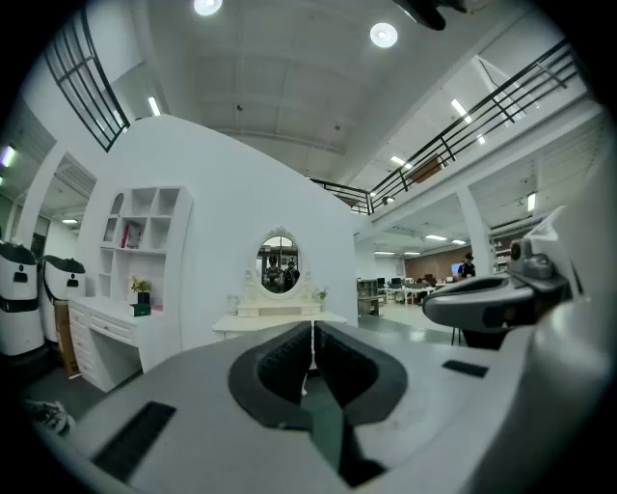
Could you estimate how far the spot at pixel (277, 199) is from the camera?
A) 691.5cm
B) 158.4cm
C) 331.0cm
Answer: B
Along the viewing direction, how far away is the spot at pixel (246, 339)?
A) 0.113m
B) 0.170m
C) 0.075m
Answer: C
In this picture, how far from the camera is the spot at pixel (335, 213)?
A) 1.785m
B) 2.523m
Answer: A
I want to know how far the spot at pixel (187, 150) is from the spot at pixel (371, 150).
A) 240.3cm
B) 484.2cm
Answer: B
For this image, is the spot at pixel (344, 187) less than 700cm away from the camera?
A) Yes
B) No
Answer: A
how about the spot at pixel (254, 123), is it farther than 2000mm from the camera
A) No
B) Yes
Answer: B
